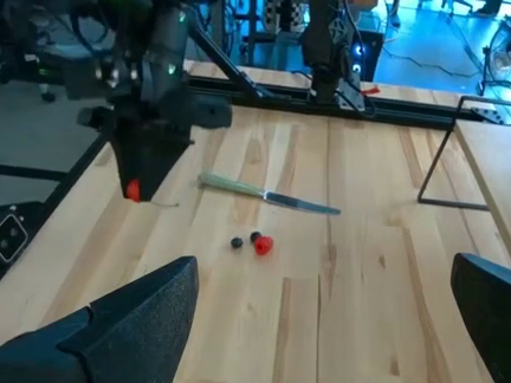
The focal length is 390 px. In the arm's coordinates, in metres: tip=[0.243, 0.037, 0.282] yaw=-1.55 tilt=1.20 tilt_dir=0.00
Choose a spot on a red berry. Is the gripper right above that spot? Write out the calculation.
Red berry: at (265, 242)
Going straight down, the gripper lands: below the picture
Offset right in the picture ≈ -0.040 m
Offset up in the picture ≈ 0.273 m
Picture right, in the arm's axes = (cos(yaw), sin(yaw)) = (cos(-1.55), sin(-1.55)) = (0.021, -1.000)
Picture up, in the arm's axes = (-sin(yaw), cos(yaw)) = (1.000, 0.021)
Move = offset right × picture right + offset up × picture up = -0.040 × (0.021, -1.000) + 0.273 × (1.000, 0.021) = (0.272, 0.046) m
Goal = tip + move = (0.243, 0.037) + (0.272, 0.046) = (0.515, 0.083) m
Length of the move = √(0.272² + 0.046²) = 0.276 m
Lined up (within 0.02 m)? 0.276 ≥ 0.02, so no
